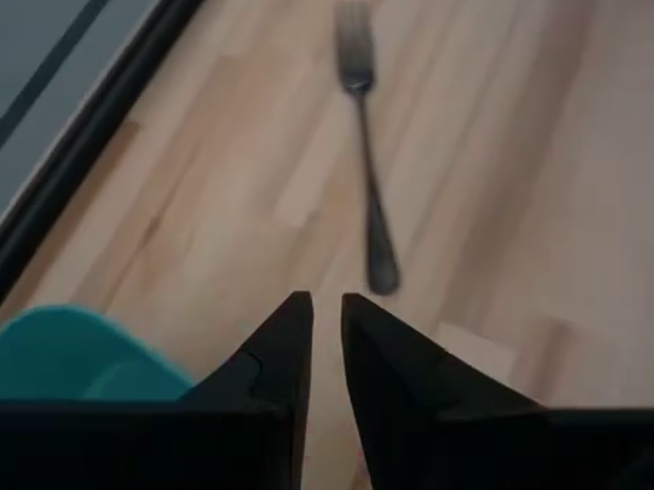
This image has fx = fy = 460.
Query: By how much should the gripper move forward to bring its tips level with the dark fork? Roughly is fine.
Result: approximately 27 cm
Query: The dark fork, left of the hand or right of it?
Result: right
